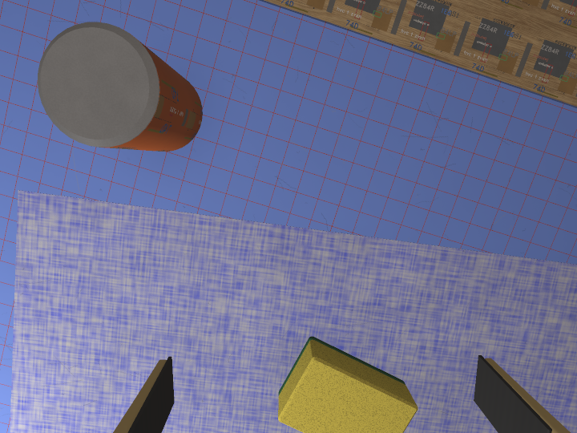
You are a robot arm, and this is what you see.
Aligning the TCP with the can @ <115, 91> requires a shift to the left.
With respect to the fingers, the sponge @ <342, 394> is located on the right.
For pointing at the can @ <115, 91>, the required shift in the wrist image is up.
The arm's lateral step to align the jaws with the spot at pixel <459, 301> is 15 cm to the right.
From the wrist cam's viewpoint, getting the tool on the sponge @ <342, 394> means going down.
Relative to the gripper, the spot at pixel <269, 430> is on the left.
